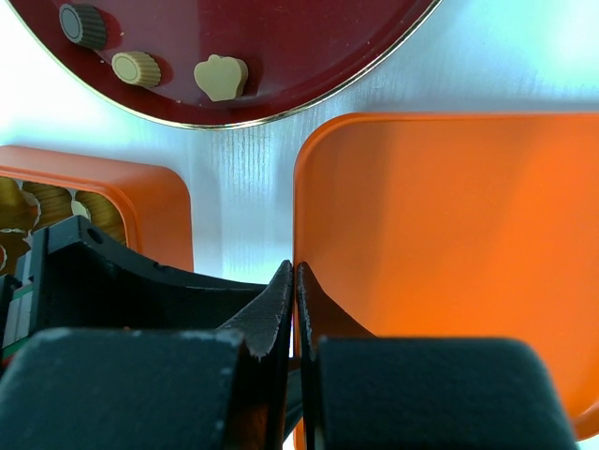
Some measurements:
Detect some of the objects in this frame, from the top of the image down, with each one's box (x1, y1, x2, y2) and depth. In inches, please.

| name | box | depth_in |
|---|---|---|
| dark red plate | [8, 0, 440, 128] | 7.7 |
| dark brown ridged chocolate | [59, 4, 108, 50] | 8.4 |
| beige ridged candy | [111, 52, 161, 87] | 8.3 |
| beige ridged candy | [194, 54, 248, 102] | 7.8 |
| orange plastic tray | [294, 114, 599, 439] | 6.7 |
| orange plastic container | [0, 146, 193, 271] | 8.7 |

